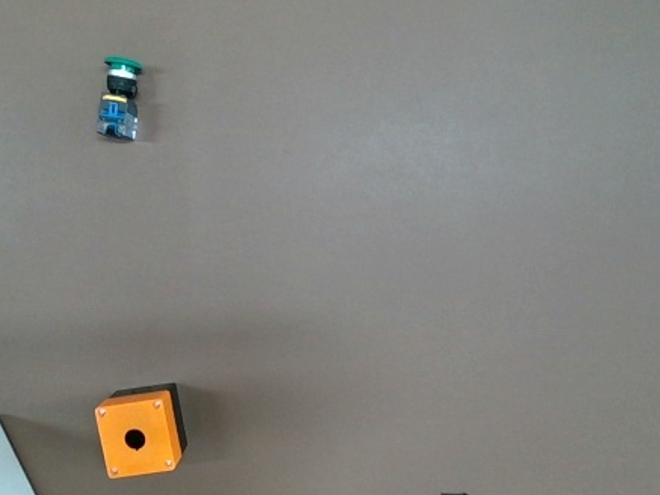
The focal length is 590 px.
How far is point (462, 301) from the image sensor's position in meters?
0.649

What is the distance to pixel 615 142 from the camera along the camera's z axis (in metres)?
0.645

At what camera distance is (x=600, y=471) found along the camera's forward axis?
0.661m

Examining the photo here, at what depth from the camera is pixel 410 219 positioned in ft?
2.114

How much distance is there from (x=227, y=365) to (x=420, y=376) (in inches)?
8.57

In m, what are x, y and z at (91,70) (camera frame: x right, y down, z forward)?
(-0.256, -0.189, 0.629)

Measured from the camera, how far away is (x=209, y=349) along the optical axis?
2.119ft

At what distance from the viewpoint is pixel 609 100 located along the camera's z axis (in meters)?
0.643

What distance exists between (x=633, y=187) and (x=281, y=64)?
0.401 m

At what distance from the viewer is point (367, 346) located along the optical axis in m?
0.649

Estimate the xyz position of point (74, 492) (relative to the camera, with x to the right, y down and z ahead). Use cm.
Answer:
(-29.8, 28.6, 64.8)

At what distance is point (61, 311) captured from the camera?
63.9 cm

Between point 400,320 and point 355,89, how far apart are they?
0.254m

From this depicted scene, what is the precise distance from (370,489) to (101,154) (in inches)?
18.99

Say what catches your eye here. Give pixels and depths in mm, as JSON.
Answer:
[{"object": "orange box", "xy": [138, 433], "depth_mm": 596}]
